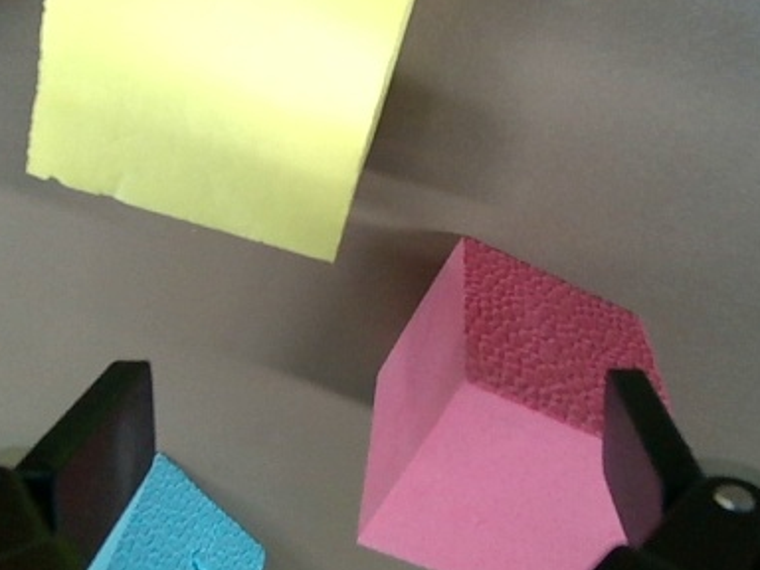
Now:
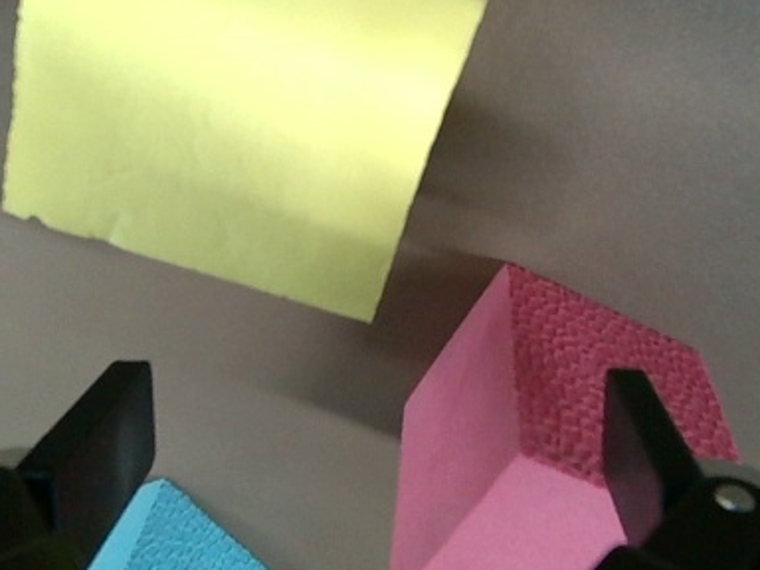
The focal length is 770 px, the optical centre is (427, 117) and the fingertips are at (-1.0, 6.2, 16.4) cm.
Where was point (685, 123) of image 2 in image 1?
[610, 106]
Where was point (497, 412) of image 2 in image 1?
[449, 354]
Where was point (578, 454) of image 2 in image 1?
[518, 384]
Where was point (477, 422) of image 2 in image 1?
[434, 368]
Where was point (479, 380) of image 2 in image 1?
[437, 334]
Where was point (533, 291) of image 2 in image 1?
[485, 260]
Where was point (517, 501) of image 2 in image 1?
[465, 426]
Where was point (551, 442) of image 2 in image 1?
[493, 374]
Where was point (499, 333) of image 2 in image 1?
[454, 293]
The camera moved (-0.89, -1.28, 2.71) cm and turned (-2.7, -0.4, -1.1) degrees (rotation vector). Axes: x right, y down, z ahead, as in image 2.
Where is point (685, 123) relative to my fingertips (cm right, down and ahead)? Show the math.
Same point in image 1: (610, 106)
Lens distortion: small
With the camera's turn undone = (610, 106) rotated by (2.7, 0.4, 1.1) degrees = (617, 73)
Shift in x = 617 - 685 = -68 px
Pixels from centre = 617 - 427 = 190 px
Depth = (focal length · move right - pixels from centre · move ahead) / shift = (770 · (-0.89) - 190 · 2.71) / (-68) = (-685.3 - 514.9) / (-68) = -1200.2 / (-68) = 17.7 cm
Right of the camera = (x - centre x) · depth / focal length = (685 - 427) · 17.7 / 770 = 5.9 cm
Down from the camera = (y - centre y) · depth / focal length = (123 - 117) · 17.7 / 770 = 0.1 cm
From the fingertips = (right, down, depth) - fingertips = (5.9, 0.1, 17.7) - (-1.0, 6.2, 16.4) = (6.9, -6.1, 1.3) cm
Would closing now pinch that exact spot? no
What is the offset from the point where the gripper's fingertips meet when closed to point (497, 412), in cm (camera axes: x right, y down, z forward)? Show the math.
Same point in image 1: (449, 354)
Lens distortion: small
With the camera's turn undone = (449, 354) rotated by (2.7, 0.4, 1.1) degrees = (450, 315)
Shift in y = 315 - 412 = -97 px
Pixels from centre = 315 - 117 = 198 px
Depth = (focal length · move down - pixels from centre · move ahead) / shift = (770 · (-1.28) - 198 · 2.71) / (-97) = (-985.6 - 536.58) / (-97) = -1522.18 / (-97) = 15.7 cm
Right of the camera = (x - centre x) · depth / focal length = (497 - 427) · 15.7 / 770 = 1.4 cm
Down from the camera = (y - centre y) · depth / focal length = (412 - 117) · 15.7 / 770 = 6.0 cm
From the fingertips = (right, down, depth) - fingertips = (1.4, 6.0, 15.7) - (-1.0, 6.2, 16.4) = (2.4, -0.2, -0.7) cm
Would closing now pinch that exact spot? maybe
